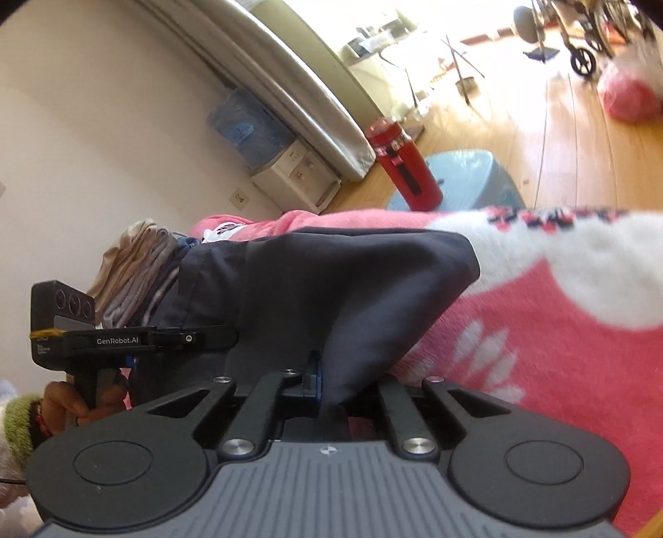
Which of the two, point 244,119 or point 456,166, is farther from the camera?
point 244,119

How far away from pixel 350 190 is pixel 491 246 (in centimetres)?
129.1

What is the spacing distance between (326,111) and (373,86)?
1.473 ft

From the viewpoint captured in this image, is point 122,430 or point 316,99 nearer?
point 122,430

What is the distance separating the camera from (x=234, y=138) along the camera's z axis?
4.035ft

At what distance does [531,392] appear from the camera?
4.30 inches

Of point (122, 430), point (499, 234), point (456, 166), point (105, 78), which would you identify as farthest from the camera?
point (105, 78)

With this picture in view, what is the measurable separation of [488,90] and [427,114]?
368 millimetres

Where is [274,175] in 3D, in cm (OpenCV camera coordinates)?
(-23.9, -49.3, 130.6)

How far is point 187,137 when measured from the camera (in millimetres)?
1210

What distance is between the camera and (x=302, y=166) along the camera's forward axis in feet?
4.444

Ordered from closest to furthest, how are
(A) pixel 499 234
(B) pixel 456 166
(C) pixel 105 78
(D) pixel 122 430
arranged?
1. (D) pixel 122 430
2. (A) pixel 499 234
3. (B) pixel 456 166
4. (C) pixel 105 78

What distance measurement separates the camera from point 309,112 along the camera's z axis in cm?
116.6

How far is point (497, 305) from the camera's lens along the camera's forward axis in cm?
14.3

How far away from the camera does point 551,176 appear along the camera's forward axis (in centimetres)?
69.8

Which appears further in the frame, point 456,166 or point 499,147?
point 499,147

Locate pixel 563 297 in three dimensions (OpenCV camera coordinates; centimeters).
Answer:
(11.5, 0.6, 12.0)

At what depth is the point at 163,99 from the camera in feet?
3.590

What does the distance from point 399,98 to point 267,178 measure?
909 mm

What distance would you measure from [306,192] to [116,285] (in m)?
1.083

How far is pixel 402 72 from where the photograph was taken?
148.2 centimetres

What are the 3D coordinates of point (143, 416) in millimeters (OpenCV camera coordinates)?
(-42, 30, 57)

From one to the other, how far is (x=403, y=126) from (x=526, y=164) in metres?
0.856
